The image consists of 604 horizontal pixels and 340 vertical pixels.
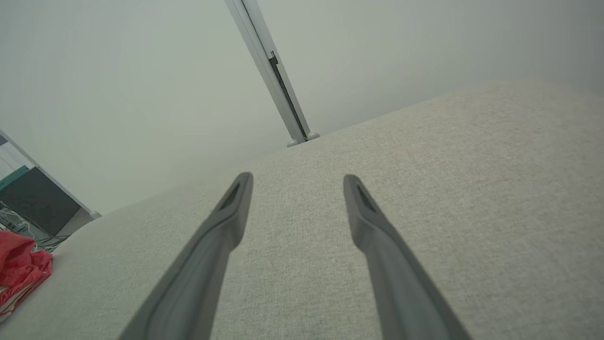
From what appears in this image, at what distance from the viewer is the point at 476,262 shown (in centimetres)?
16.1

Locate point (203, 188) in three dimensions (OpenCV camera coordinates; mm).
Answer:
(-182, 42, 434)

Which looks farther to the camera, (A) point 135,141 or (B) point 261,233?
(A) point 135,141

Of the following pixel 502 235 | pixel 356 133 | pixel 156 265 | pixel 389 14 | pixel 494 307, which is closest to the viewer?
pixel 494 307

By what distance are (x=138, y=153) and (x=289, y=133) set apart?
0.545 metres

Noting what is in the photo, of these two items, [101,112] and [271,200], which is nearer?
[271,200]

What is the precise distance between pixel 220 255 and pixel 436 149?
0.274 meters

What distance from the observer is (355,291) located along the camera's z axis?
0.177m

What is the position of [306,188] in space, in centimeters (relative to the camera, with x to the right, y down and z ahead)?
(0.8, 2.8, 30.3)

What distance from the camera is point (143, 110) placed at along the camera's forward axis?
71.2cm

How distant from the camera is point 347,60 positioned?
2.019ft

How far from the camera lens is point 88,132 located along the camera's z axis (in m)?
0.764

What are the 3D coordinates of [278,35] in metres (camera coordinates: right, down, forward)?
(-0.057, -0.338, 0.593)

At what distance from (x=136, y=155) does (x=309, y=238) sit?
832 mm

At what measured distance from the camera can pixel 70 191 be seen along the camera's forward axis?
0.932 metres

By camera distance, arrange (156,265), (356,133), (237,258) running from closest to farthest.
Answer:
(237,258)
(156,265)
(356,133)

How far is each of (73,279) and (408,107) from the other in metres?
0.628

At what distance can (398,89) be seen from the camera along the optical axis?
646mm

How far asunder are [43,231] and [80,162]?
1422mm

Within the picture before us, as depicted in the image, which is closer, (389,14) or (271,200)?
(271,200)

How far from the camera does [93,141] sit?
0.782 m

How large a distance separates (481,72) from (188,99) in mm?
826

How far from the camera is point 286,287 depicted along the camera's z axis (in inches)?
7.91
